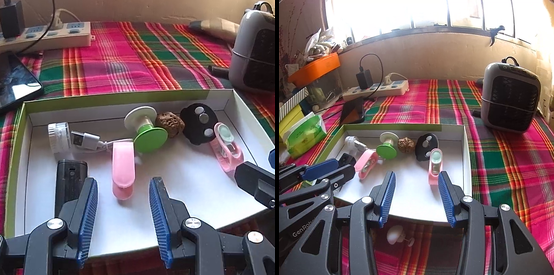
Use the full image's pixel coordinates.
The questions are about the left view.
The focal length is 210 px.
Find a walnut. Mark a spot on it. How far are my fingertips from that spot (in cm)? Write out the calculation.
Where the fingertips would meet: pixel (122, 184), depth ≈ 13.1 cm
Walnut: pixel (165, 121), depth ≈ 20.0 cm
Forward = object depth - fingertip depth = 20.0 - 13.1 = 6.9 cm
Right of the fingertips ≈ 4.2 cm
Down from the fingertips ≈ -4.4 cm
Total distance = √(forward² + right² + down²) = √(6.9² + 4.2² + (-4.4)²) = 9.2 cm
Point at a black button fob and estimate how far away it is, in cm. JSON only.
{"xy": [199, 124], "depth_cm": 20.7}
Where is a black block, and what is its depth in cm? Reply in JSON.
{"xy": [70, 183], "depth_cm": 15.0}
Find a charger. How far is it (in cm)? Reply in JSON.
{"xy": [11, 19], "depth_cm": 30.3}
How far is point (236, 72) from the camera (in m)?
0.27
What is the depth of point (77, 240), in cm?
7.1
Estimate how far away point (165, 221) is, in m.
0.08
